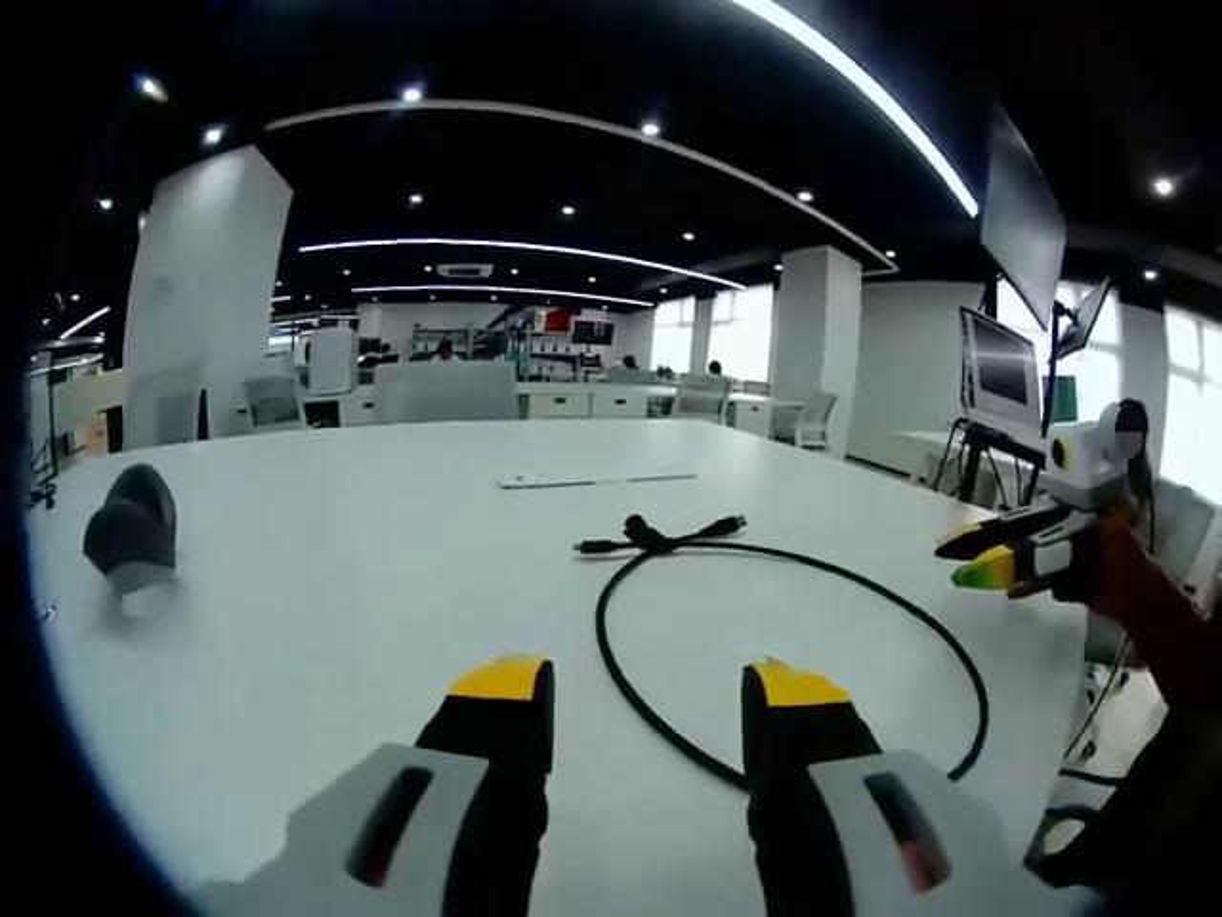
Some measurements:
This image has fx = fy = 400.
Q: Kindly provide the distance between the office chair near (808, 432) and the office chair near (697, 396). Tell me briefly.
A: Approximately 1.353 metres.
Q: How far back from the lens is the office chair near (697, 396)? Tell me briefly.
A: About 2.812 metres.
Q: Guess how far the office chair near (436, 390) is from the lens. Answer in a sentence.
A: It's roughly 1.049 metres from the lens.
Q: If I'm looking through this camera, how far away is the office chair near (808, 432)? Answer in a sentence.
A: The camera is 3.488 metres from the office chair near (808, 432).
